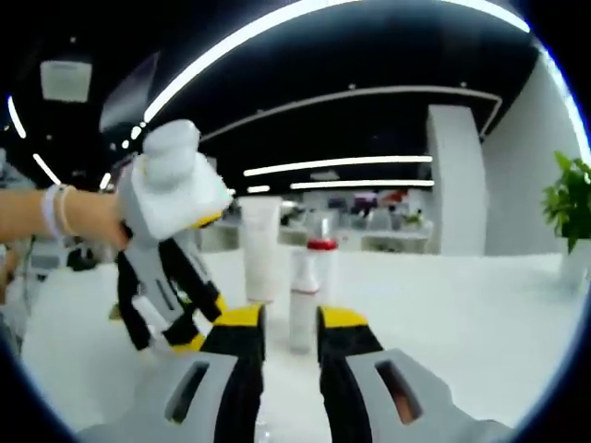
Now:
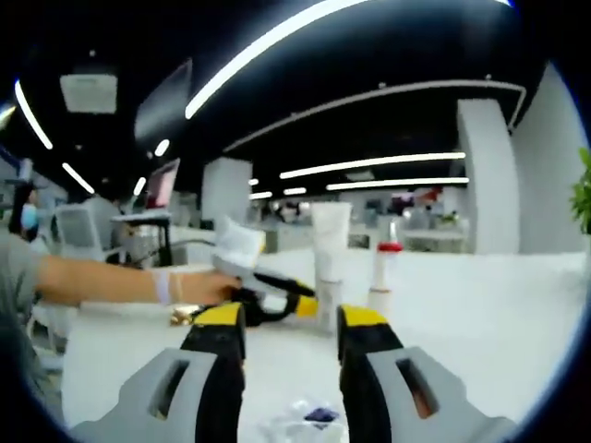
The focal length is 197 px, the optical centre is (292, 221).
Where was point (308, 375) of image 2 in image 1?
hidden
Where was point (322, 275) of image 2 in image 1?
[247, 273]
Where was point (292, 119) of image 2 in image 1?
[258, 116]
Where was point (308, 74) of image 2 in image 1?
[279, 72]
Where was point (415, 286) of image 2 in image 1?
[365, 287]
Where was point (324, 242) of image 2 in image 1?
[254, 237]
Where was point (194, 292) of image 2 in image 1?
hidden
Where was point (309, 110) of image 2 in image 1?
[276, 108]
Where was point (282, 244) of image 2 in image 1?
[243, 242]
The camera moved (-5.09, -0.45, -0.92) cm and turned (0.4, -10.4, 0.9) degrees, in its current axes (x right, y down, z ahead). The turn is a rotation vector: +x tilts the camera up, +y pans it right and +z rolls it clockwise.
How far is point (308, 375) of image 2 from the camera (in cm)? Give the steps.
In image 1: hidden, so can't triangulate
Depth ≈ 16.1 cm
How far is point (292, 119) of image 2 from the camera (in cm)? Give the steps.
In image 1: (258, 116)
Lens distortion: too large to triangulate
Depth ≈ 305.7 cm
